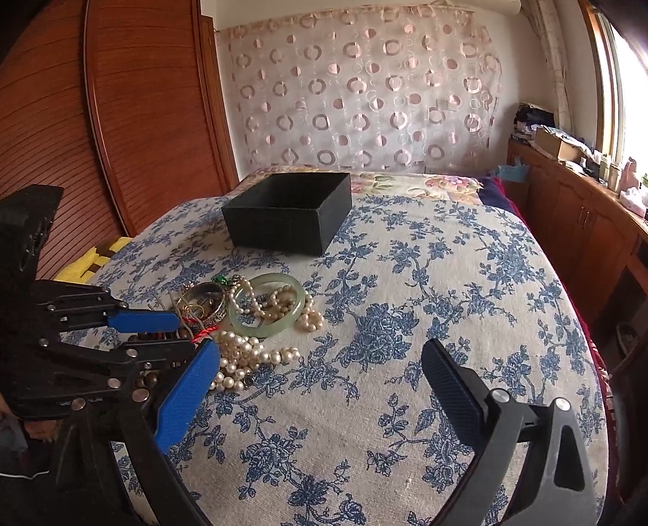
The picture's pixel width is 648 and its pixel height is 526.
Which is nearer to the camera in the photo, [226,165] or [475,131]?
[226,165]

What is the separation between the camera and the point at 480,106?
4.752 ft

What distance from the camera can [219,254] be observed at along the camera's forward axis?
0.312 m

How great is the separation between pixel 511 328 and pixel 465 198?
108.8 cm

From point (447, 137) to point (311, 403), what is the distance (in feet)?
7.100

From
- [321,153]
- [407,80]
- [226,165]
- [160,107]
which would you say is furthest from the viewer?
[321,153]

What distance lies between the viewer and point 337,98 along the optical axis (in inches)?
69.18

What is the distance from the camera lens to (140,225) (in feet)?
2.779

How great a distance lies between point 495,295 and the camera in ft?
0.670

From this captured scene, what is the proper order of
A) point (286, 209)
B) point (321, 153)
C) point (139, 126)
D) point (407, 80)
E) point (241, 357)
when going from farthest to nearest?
point (321, 153) > point (407, 80) > point (139, 126) > point (286, 209) > point (241, 357)

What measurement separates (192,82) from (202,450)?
149.4 cm

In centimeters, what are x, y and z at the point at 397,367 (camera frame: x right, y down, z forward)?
(5.2, 7.3, 16.5)

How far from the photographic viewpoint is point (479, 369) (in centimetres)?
14.9

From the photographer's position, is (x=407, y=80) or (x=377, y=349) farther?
(x=407, y=80)

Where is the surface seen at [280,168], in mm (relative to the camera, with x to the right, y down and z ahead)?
(-260, -567, 1446)

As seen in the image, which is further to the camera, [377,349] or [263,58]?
[263,58]

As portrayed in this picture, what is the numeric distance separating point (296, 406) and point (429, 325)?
0.121 m

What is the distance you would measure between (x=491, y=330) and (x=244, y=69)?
2.497 m

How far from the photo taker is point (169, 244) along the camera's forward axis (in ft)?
1.173

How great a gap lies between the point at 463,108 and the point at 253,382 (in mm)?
2205

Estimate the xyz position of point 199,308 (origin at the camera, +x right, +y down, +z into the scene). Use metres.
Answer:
(-0.124, 0.044, 0.230)

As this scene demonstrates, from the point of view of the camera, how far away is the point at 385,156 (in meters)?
1.972

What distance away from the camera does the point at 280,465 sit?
0.114 meters
